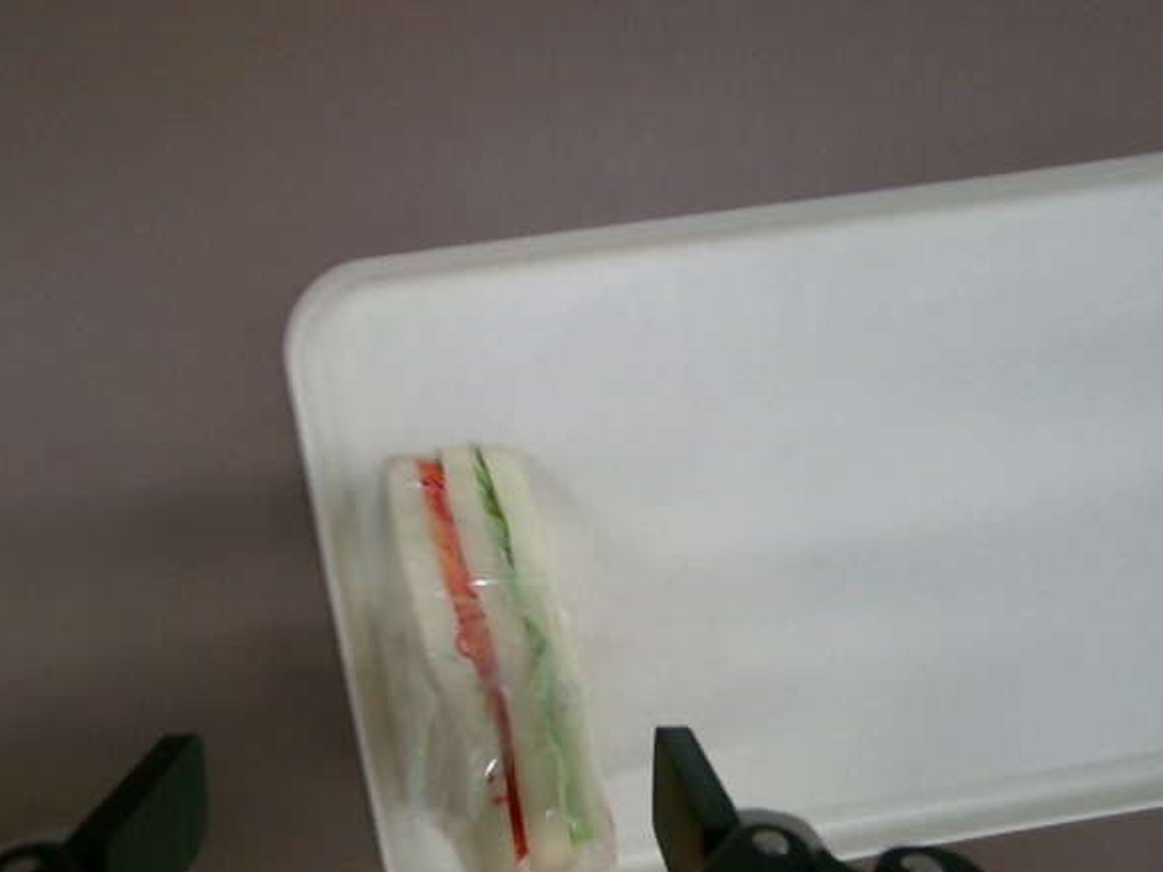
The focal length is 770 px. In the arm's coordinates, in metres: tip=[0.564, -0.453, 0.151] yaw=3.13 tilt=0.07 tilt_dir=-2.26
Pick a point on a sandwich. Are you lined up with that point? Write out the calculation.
Sandwich: at (487, 671)
Where the gripper would land: (484, 607)
Error right in the image ≈ 0.001 m
Error up in the image ≈ -0.016 m
Image right, in the arm's axes = (cos(yaw), sin(yaw)) = (cos(3.13), sin(3.13)) = (-1.000, 0.012)
Image up, in the arm's axes = (-sin(yaw), cos(yaw)) = (-0.012, -1.000)
Move = error right · image right + error up · image up = 0.001 · (-1.000, 0.012) + (-0.016) · (-0.012, -1.000) = (-0.001, 0.016) m
New position = tip + move = (0.564, -0.453) + (-0.001, 0.016) = (0.563, -0.437) m
Length of the move = √((-0.001)² + 0.016²) = 0.016 m
Lined up (within 0.02 m)? 0.016 < 0.02, so yes
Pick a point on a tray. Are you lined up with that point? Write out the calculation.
Tray: at (847, 493)
Where the gripper would land: (484, 607)
Error right in the image ≈ 0.145 m
Error up in the image ≈ 0.032 m
Image right, in the arm's axes = (cos(yaw), sin(yaw)) = (cos(3.13), sin(3.13)) = (-1.000, 0.012)
Image up, in the arm's axes = (-sin(yaw), cos(yaw)) = (-0.012, -1.000)
Move = error right · image right + error up · image up = 0.145 · (-1.000, 0.012) + 0.032 · (-0.012, -1.000) = (-0.145, -0.030) m
New position = tip + move = (0.564, -0.453) + (-0.145, -0.030) = (0.419, -0.483) m
Length of the move = √((-0.145)² + (-0.030)²) = 0.148 m
Lined up (within 0.02 m)? 0.148 ≥ 0.02, so no
